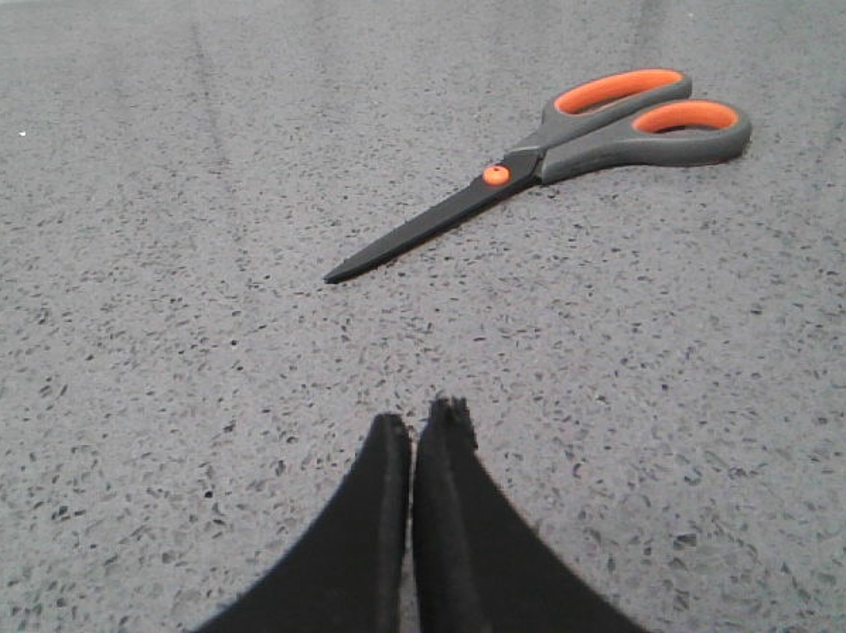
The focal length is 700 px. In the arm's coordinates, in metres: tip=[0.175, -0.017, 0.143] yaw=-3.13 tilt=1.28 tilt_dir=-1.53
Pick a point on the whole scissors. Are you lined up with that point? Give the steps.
Whole scissors: pixel (626, 117)
Going straight down, the gripper lands at: (422, 581)
Offset right in the image ≈ 0.085 m
Offset up in the image ≈ 0.194 m
Image right, in the arm's axes = (cos(yaw), sin(yaw)) = (cos(-3.13), sin(-3.13)) = (-1.000, -0.012)
Image up, in the arm's axes = (-sin(yaw), cos(yaw)) = (0.012, -1.000)
Move = offset right × image right + offset up × image up = 0.085 × (-1.000, -0.012) + 0.194 × (0.012, -1.000) = (-0.083, -0.195) m
Target = tip + move = (0.175, -0.017) + (-0.083, -0.195) = (0.092, -0.212) m
Distance to move = √((-0.083)² + (-0.195)²) = 0.212 m
Lined up (within 0.02 m)? 0.212 ≥ 0.02, so no
